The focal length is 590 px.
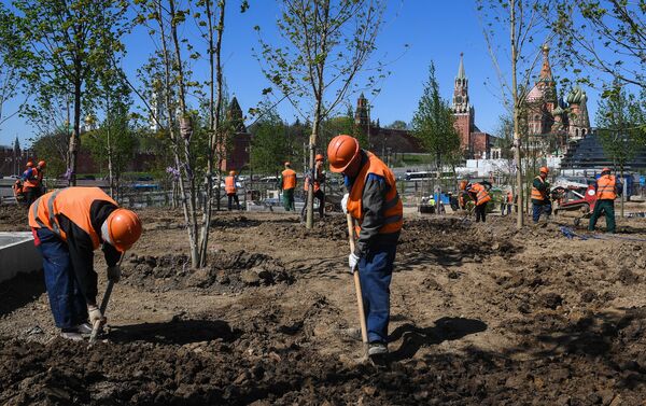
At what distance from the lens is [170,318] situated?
5.62m

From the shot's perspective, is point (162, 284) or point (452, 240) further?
point (452, 240)

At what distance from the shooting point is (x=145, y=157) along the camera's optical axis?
59875 millimetres

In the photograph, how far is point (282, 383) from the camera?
157 inches

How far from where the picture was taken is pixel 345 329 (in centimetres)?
532

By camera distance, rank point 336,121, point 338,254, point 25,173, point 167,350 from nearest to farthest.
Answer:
1. point 167,350
2. point 338,254
3. point 25,173
4. point 336,121

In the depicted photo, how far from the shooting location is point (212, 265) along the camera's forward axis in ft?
24.3

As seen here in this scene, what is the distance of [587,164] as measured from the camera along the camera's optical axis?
64.4 m

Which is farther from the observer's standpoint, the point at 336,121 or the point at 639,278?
the point at 336,121

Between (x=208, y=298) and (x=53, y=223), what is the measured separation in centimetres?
210

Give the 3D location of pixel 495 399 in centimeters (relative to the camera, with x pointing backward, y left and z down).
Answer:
(-369, -108, 122)

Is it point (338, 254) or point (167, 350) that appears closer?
point (167, 350)

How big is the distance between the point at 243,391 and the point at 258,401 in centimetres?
16

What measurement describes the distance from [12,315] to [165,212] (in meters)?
11.2

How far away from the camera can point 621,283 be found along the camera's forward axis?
717 centimetres

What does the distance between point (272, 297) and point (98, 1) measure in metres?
7.73

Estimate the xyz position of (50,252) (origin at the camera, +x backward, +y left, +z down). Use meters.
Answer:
(-4.83, 2.23, 0.40)

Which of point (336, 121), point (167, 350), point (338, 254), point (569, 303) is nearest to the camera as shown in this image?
point (167, 350)

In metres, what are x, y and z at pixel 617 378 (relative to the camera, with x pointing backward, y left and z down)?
(-3.95, -1.97, 1.17)

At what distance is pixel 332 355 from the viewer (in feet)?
15.2

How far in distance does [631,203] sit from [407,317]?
99.7ft

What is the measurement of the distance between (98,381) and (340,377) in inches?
63.4

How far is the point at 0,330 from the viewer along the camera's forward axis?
17.7 feet
